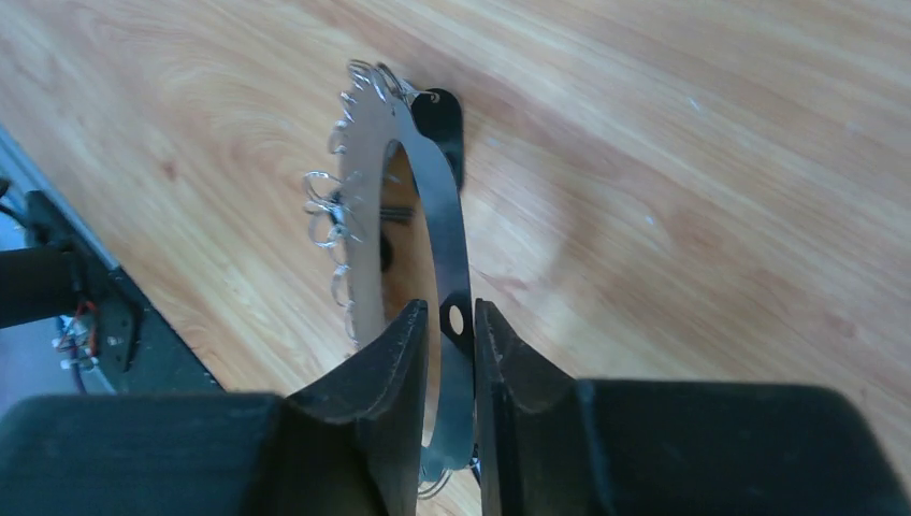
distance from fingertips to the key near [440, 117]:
9 centimetres
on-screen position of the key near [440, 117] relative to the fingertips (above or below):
above
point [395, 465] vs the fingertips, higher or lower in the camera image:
lower
